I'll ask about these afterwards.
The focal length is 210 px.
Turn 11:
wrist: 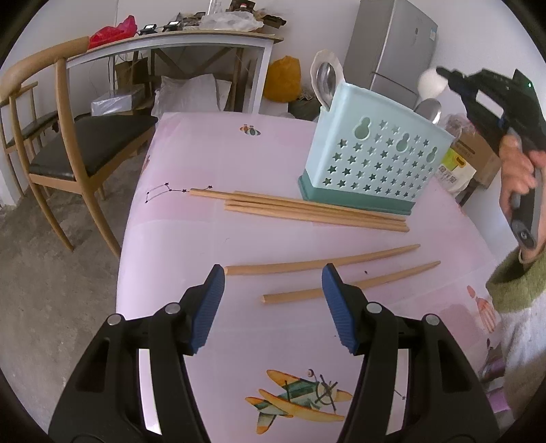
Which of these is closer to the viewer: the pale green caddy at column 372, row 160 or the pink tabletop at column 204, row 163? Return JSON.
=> {"estimate": "pale green caddy"}
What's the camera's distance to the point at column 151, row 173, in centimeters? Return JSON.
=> {"estimate_cm": 23.8}
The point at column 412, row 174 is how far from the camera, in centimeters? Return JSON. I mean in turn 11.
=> {"estimate_cm": 23.0}
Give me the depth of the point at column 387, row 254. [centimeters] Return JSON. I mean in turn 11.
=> {"estimate_cm": 20.8}
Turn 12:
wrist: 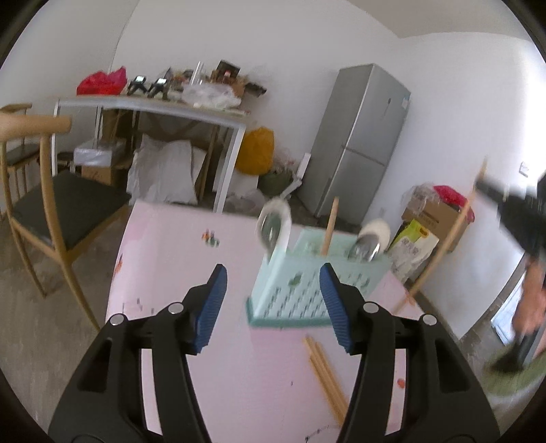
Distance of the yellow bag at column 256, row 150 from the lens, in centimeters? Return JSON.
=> {"estimate_cm": 168.7}
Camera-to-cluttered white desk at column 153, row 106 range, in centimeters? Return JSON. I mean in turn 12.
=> {"estimate_cm": 70.9}
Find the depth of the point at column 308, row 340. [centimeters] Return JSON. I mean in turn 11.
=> {"estimate_cm": 13.1}
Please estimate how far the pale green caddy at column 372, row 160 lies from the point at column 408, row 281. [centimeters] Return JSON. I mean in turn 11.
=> {"estimate_cm": 14.0}
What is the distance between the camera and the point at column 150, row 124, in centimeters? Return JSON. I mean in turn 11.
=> {"estimate_cm": 51.4}
